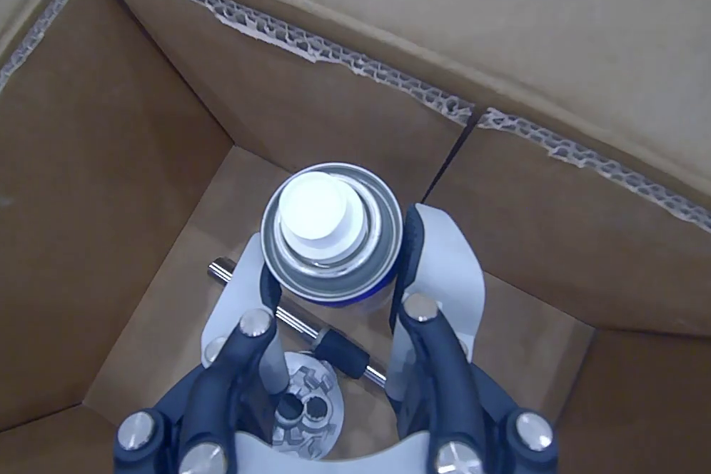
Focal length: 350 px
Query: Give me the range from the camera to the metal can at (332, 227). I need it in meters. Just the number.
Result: 0.089
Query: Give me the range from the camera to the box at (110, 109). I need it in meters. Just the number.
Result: 0.157
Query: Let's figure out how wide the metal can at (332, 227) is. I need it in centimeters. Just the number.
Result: 4.3
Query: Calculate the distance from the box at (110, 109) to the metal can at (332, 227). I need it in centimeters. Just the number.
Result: 13.7
